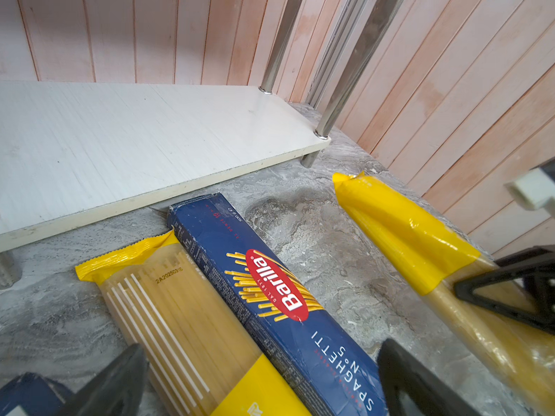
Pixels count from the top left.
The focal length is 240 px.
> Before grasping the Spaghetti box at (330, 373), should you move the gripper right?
Yep
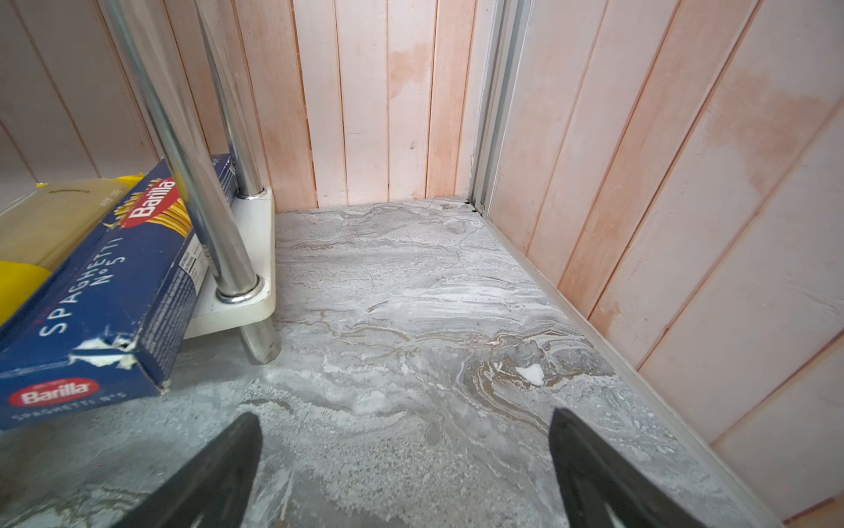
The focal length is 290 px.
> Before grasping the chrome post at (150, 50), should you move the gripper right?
Nope
